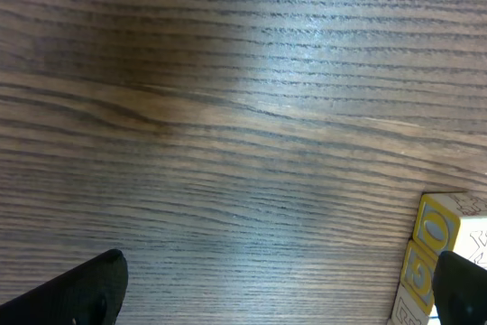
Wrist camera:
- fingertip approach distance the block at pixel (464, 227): 3.8 centimetres
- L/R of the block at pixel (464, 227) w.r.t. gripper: Right
